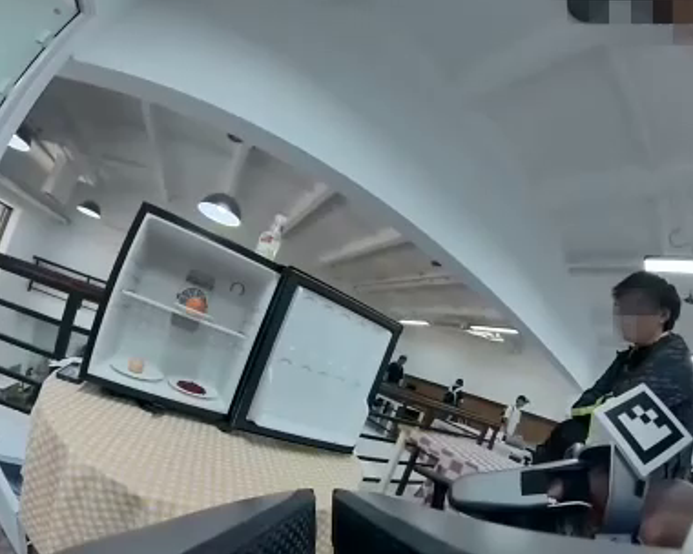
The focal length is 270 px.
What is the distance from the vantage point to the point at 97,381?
486 millimetres

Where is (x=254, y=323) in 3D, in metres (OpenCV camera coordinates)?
(-0.257, 0.124, 0.735)

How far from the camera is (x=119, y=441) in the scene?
366 mm

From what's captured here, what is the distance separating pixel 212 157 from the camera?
4.144 metres

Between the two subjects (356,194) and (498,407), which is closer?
(356,194)

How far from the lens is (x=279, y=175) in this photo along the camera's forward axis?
173.92 inches

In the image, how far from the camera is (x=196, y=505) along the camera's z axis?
0.973ft

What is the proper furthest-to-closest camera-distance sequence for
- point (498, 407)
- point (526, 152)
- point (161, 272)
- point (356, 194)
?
point (498, 407) > point (526, 152) > point (356, 194) > point (161, 272)

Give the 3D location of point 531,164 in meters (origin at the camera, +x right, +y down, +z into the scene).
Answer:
(2.031, -1.329, 2.856)

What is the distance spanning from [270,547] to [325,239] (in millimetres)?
5570

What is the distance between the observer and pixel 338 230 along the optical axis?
522.6 centimetres

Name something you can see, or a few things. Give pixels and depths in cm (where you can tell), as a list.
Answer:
- seated person (637,367)
- fridge (190,339): 79.7 cm

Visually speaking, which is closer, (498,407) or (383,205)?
(383,205)

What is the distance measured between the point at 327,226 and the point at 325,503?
197.02 inches

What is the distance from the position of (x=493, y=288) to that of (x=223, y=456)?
108.48 inches

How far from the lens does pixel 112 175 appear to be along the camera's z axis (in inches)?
171.36

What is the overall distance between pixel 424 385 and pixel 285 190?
4.596 meters

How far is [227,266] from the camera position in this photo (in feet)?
2.674
